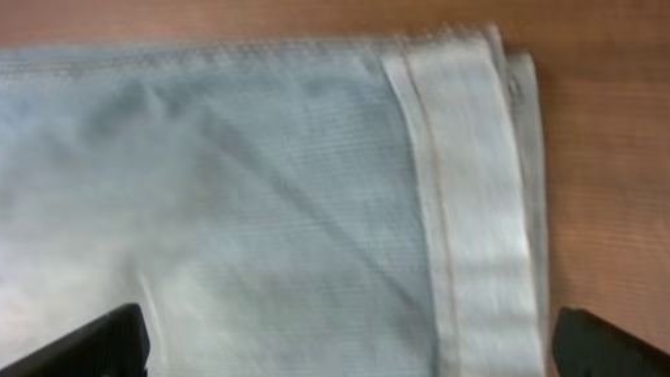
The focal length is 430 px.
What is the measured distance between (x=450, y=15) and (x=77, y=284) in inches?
8.17

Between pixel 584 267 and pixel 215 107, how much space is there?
16.0 centimetres

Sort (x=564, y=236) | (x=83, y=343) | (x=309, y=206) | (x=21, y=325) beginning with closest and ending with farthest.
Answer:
(x=83, y=343) → (x=564, y=236) → (x=309, y=206) → (x=21, y=325)

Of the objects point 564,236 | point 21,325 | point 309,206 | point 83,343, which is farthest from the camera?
point 21,325

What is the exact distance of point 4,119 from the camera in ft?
0.74

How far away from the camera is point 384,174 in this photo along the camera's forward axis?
0.543ft

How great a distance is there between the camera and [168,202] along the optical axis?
0.640ft

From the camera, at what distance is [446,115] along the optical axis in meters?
0.16

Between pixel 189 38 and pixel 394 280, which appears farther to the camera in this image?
pixel 189 38

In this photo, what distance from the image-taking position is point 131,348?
92mm

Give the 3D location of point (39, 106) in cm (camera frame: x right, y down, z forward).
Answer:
(-14.7, -4.1, 21.8)

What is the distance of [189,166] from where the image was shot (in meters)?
0.19

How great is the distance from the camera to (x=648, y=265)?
0.455ft

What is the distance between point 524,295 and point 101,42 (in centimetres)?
21.8

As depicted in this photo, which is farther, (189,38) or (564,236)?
(189,38)

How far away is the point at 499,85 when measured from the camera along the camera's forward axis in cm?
15.3

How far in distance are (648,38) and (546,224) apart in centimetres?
7.4

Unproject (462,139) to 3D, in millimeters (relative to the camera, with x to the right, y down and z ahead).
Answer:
(48, -19, 157)

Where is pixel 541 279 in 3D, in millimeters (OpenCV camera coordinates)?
(74, 33, 149)

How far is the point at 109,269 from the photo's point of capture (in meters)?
0.20

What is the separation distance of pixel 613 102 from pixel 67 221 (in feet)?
0.79

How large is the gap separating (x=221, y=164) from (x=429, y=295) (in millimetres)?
102

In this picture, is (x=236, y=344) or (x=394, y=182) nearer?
(x=394, y=182)
